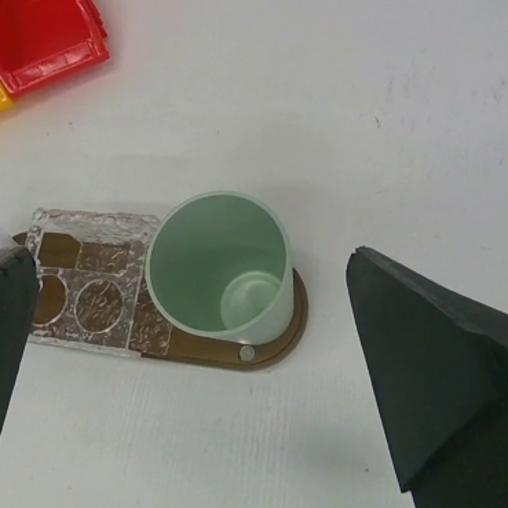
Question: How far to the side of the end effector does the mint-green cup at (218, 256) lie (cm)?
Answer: 1.6 centimeters right

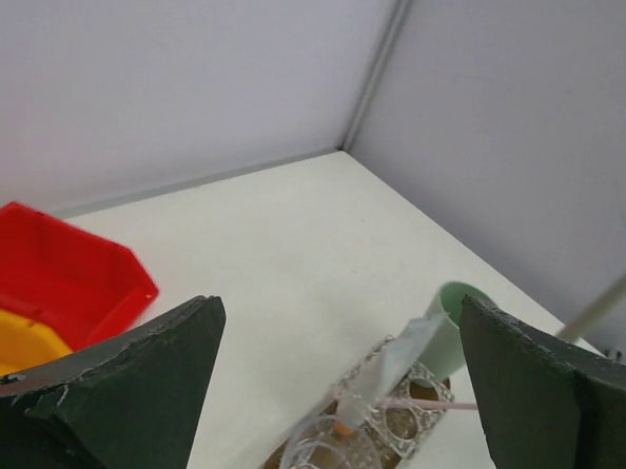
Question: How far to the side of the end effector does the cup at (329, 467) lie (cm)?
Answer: 0.8 centimeters left

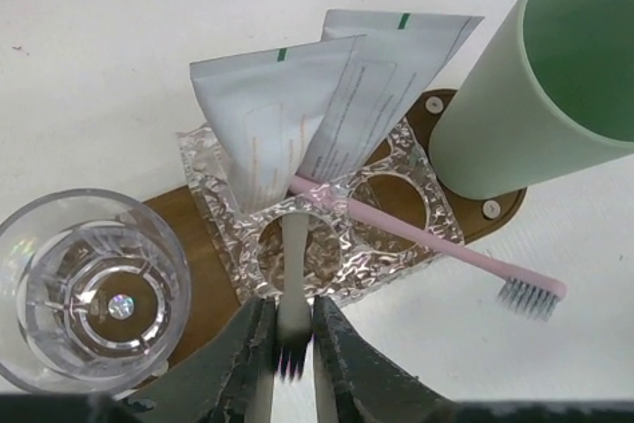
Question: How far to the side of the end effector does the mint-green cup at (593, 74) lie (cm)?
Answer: 15.1 centimeters right

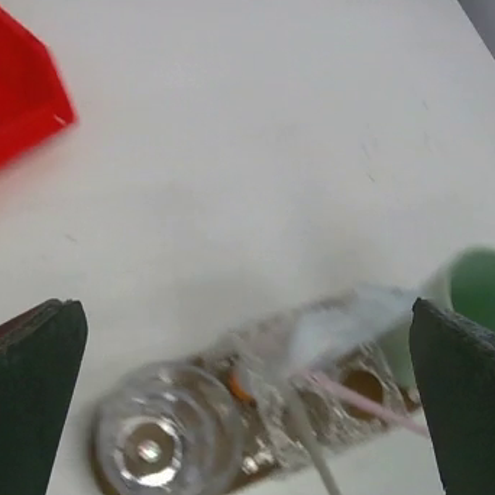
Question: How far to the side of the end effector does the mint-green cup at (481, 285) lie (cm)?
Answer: 18.0 centimeters right

